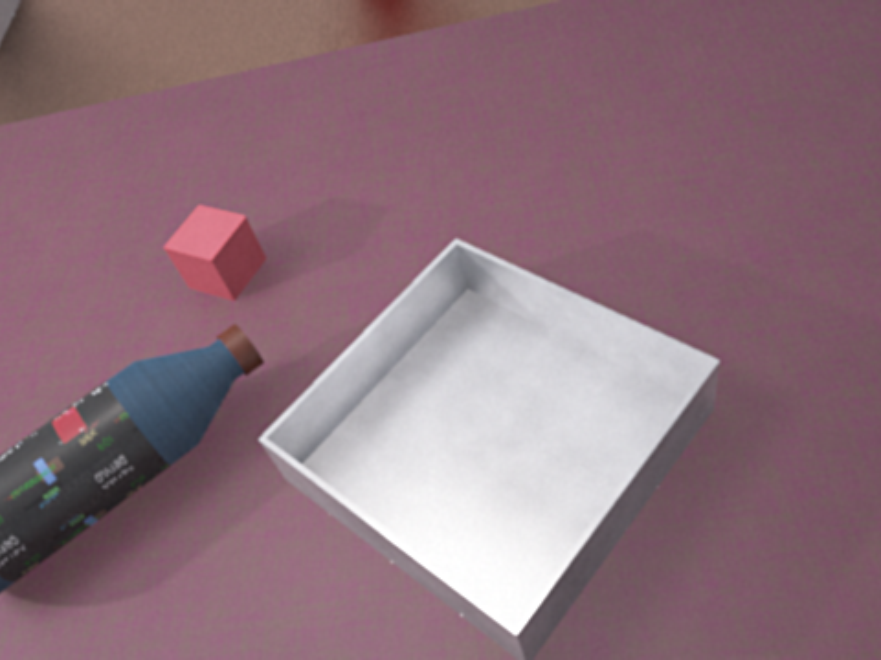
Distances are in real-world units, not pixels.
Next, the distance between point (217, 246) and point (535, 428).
24 centimeters

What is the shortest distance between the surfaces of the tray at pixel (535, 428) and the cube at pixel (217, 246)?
13 centimeters

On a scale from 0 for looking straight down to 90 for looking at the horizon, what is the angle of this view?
40 deg

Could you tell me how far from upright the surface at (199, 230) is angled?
90 deg

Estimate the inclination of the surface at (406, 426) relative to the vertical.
90 deg

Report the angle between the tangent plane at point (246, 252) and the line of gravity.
0 deg

